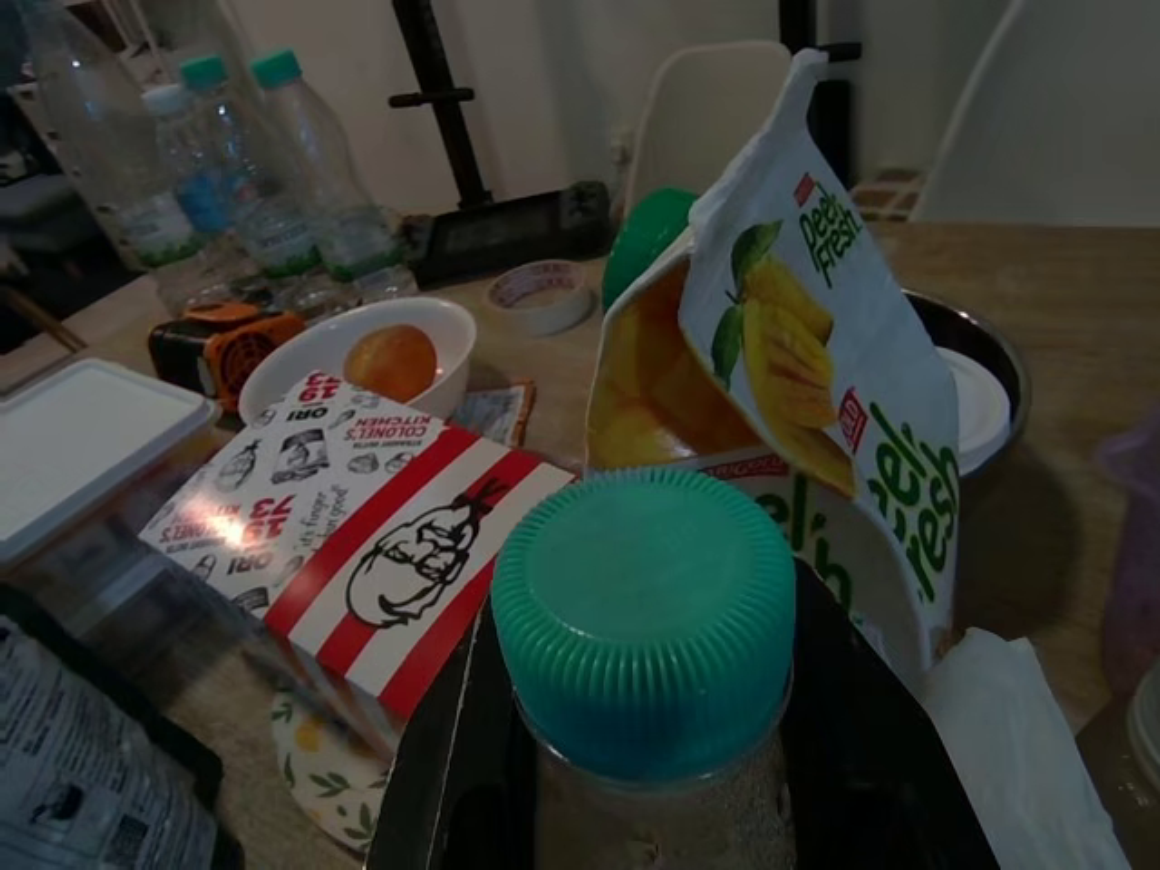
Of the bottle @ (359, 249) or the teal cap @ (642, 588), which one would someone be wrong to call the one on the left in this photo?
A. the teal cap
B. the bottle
A

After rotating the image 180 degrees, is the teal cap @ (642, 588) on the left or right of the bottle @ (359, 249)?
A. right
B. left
B

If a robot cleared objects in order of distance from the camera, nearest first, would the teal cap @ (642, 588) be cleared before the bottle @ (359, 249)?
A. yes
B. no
A

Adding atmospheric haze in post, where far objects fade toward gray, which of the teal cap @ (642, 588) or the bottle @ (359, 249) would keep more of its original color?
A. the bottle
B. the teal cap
B

